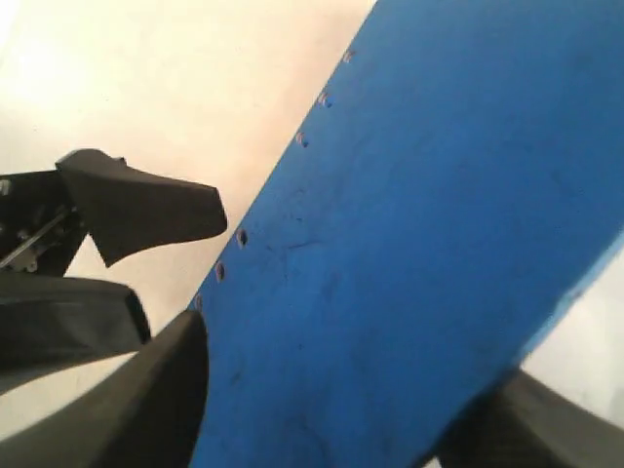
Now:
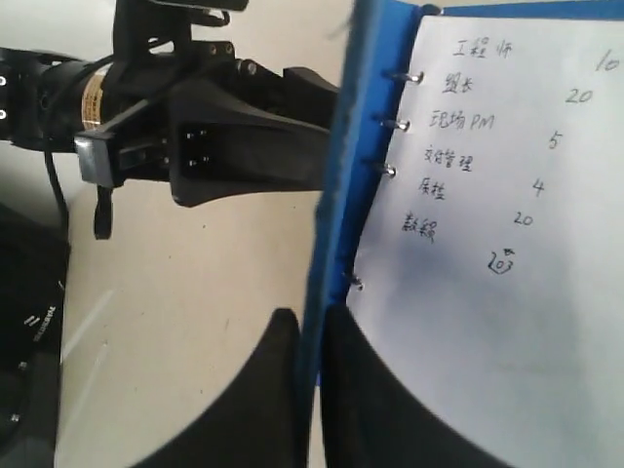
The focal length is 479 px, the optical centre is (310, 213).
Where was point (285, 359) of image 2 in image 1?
on the gripper
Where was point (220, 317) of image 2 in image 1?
[67, 384]
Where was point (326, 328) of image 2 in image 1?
on the gripper
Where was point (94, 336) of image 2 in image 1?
out of view
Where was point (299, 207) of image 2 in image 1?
hidden
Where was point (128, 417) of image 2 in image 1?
out of view
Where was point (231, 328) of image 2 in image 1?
[79, 391]
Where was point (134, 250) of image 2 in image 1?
out of view
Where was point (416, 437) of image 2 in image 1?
on the gripper
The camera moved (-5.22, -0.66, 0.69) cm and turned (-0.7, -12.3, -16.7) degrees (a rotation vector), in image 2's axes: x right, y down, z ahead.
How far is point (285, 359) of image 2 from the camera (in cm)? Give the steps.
In image 1: it moves with the camera, so can't triangulate
Estimated depth ~ 9.0 cm
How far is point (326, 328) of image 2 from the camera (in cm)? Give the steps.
In image 1: it moves with the camera, so can't triangulate
Estimated depth ~ 10.5 cm
